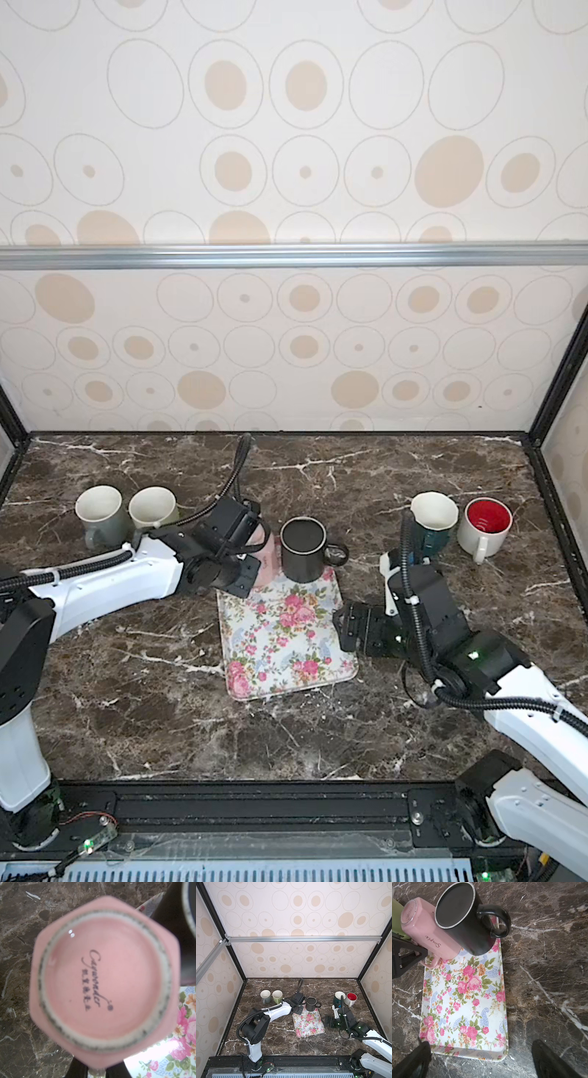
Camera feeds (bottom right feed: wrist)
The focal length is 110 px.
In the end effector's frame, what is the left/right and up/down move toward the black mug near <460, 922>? 2.9 centimetres left / 8.6 centimetres up
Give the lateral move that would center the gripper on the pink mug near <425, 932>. 10.1 centimetres left
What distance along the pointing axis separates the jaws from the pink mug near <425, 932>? Around 16.0 centimetres
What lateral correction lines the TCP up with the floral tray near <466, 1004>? 3.2 centimetres left
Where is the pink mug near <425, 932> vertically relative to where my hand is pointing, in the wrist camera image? 7.0 centimetres up
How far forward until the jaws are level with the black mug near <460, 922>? Around 12.0 centimetres
